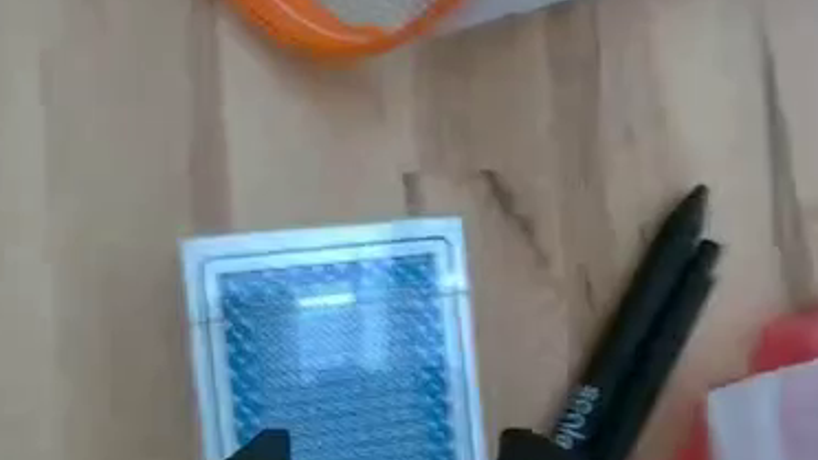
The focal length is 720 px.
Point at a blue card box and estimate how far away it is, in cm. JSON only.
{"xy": [339, 406], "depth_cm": 16.6}
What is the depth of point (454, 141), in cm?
19.0
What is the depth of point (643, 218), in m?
0.20
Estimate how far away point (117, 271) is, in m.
0.18
